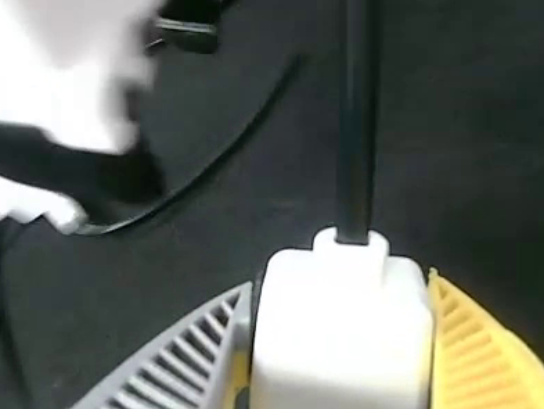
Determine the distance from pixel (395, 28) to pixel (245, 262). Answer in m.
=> Roughly 0.114 meters.
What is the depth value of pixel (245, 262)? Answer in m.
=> 0.232 meters, roughly.
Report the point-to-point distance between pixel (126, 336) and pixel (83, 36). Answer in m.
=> Around 0.176 meters, point to point.
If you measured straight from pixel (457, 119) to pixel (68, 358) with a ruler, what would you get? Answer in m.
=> It's about 0.171 meters.
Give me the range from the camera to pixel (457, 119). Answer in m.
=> Its depth is about 0.220 meters.
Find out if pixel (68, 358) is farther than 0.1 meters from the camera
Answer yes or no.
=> yes
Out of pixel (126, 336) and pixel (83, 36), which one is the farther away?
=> Pixel (126, 336) is farther.
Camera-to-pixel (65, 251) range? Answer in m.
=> 0.277 meters.
